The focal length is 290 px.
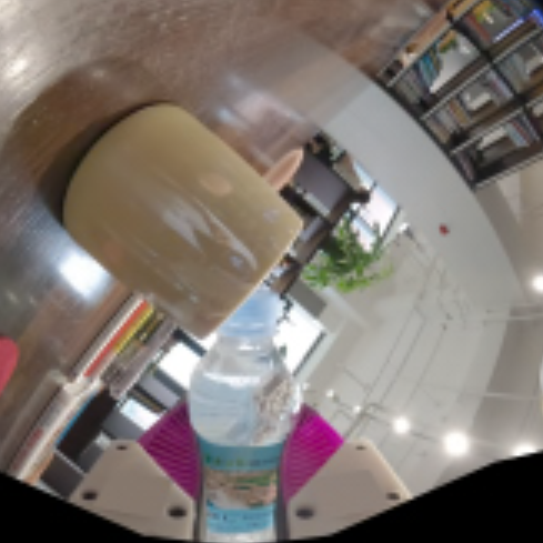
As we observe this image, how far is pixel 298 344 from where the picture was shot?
637.6cm

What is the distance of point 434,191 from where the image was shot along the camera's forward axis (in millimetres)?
2604

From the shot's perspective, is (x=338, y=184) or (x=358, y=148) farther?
(x=358, y=148)

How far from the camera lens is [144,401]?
1.343 metres

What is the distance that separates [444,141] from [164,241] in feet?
9.085

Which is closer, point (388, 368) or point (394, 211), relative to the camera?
point (388, 368)

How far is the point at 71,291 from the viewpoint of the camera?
172 millimetres

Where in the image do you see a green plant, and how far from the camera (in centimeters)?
(351,254), 189.0 centimeters

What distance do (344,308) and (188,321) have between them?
638.5 cm

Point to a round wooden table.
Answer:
[64,44]

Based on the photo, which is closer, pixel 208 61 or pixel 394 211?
pixel 208 61

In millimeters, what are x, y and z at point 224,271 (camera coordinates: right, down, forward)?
(-15, 0, 96)

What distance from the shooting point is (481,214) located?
2.407 meters

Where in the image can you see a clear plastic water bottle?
(241,411)

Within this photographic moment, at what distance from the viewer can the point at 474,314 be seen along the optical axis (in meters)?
3.494

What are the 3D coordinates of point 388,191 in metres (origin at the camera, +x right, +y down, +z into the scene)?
(1.314, -0.888, 2.982)

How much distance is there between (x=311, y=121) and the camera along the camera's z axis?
0.619 m

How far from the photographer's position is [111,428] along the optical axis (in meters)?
1.310

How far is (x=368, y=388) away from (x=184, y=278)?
17.845ft

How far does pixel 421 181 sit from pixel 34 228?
10.363 ft
